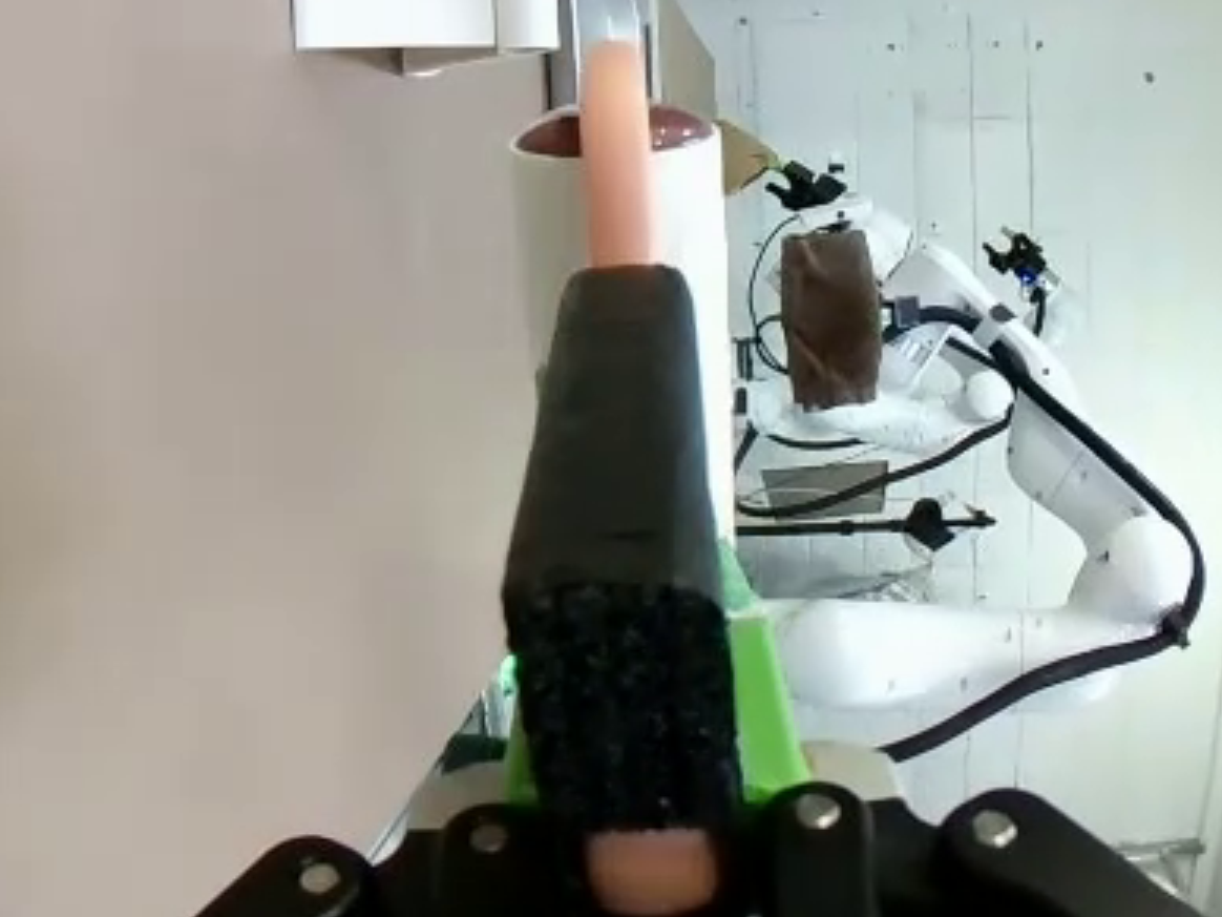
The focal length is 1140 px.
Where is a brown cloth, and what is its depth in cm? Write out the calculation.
Pixel: (829, 272)
Edges: (821, 233), (840, 405)
Size in the image = sqrt((840 - 821)^2 + (405 - 233)^2) = 173 px
True size: about 15.5 cm
Distance = focal length * true size / size in the image = 1140 * 15.5 / 173 = 102.1 cm
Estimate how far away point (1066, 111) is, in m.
4.029
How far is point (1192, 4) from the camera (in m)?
3.788
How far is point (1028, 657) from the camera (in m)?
1.107
